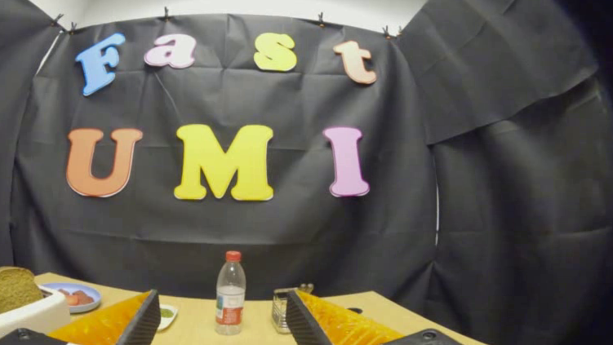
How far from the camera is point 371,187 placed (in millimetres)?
1073

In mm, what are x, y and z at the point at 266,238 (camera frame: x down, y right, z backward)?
(270, -135, -903)

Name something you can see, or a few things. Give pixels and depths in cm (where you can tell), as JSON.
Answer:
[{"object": "brown bread slice", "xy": [13, 288]}, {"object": "blue plate", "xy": [77, 297], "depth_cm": 41.1}, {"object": "metal can", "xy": [281, 309]}, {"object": "clear water bottle", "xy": [230, 293]}, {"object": "small white dish", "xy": [167, 316], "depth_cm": 47.8}]

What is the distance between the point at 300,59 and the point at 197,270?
1.10 meters

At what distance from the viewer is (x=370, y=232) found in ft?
3.41

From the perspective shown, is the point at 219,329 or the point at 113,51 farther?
the point at 113,51

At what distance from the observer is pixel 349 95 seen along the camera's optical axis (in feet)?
3.71

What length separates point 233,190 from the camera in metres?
0.91

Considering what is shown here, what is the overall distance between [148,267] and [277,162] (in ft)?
2.13

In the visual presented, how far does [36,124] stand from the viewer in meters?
0.61

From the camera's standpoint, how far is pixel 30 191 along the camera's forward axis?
569mm

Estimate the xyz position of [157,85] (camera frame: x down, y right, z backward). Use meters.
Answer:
(-0.421, -0.583, -0.889)

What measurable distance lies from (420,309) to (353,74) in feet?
4.24

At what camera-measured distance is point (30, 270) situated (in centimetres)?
51.6

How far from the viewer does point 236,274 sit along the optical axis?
0.49m

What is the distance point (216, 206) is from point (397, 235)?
753 mm

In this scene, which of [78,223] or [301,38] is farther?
[301,38]
